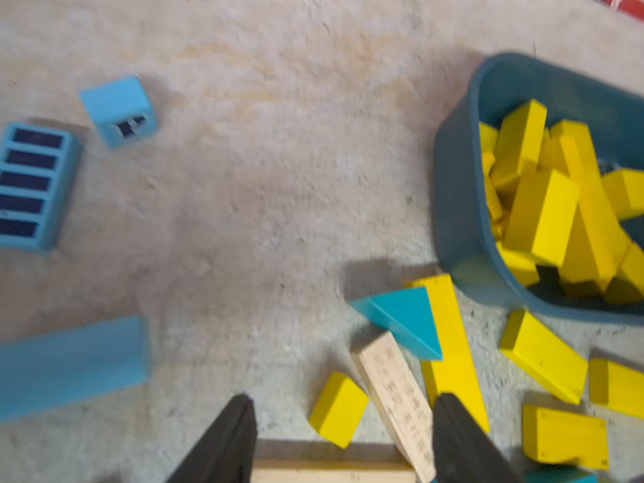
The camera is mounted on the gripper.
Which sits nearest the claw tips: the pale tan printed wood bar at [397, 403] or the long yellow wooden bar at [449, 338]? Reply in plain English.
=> The pale tan printed wood bar.
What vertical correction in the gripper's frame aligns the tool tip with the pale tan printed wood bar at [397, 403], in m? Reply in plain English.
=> You'd move 0.092 m down.
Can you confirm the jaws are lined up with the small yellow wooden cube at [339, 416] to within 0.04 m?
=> No.
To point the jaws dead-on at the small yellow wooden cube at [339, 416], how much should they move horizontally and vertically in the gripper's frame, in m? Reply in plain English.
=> Go 0.001 m left and 0.083 m down.
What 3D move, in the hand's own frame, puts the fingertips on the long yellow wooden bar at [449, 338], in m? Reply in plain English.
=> Move 0.068 m right, 0.077 m down and 0.101 m forward.
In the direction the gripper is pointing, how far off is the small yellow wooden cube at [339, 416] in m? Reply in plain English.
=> 0.057 m ahead.
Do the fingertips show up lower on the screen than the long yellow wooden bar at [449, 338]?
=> Yes.
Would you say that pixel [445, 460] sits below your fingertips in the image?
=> Yes.
